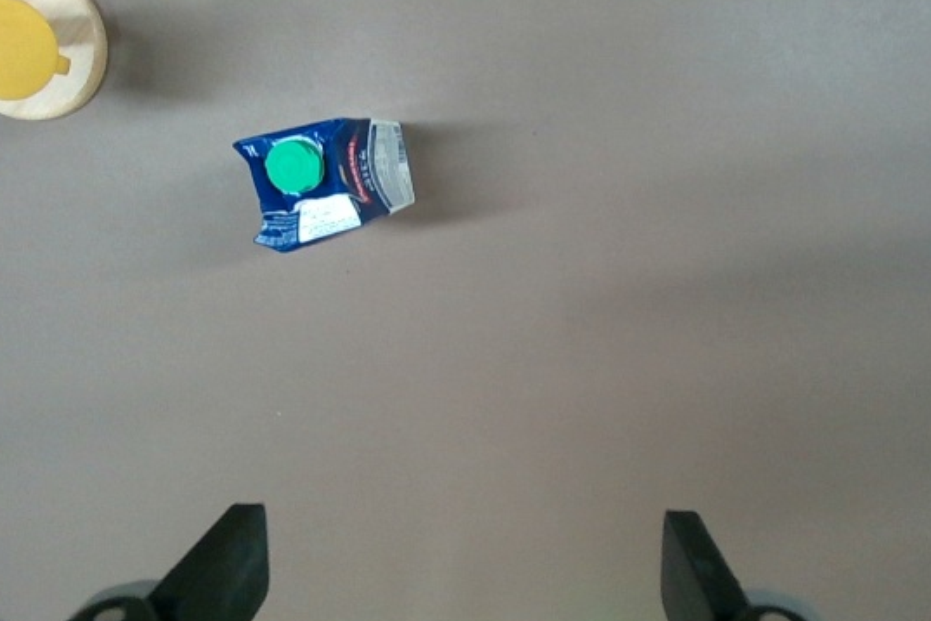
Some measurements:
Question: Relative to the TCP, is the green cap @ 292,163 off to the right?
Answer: No

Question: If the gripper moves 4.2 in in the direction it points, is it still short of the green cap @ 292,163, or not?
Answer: Yes

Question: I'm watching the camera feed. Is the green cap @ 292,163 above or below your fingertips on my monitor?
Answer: Above

